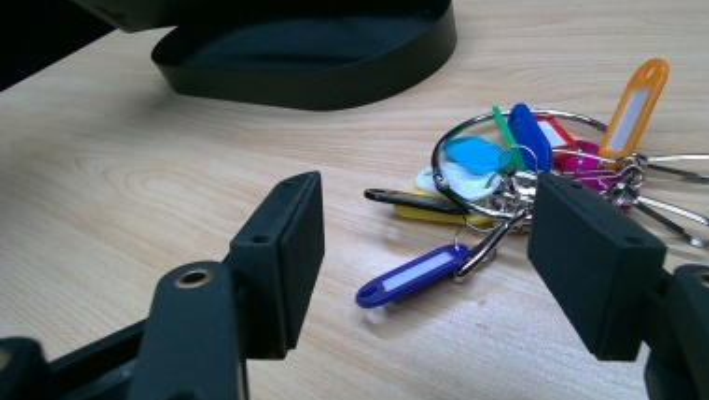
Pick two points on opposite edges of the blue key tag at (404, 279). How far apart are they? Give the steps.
True size: about 4.6 cm
Edges: (357, 302), (467, 250)
Apparent size = sqrt((467 - 357)^2 + (302 - 250)^2) = 122 px
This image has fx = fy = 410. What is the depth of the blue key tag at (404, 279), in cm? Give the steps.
Distance = focal length * true size / apparent size = 410 * 4.6 / 122 = 15.5 cm
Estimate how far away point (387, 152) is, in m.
0.229
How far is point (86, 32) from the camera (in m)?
0.601
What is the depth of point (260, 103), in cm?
30.6
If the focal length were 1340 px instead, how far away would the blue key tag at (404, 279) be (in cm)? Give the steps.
Distance = focal length * true size / apparent size = 1340 * 4.6 / 122 = 50.5 cm
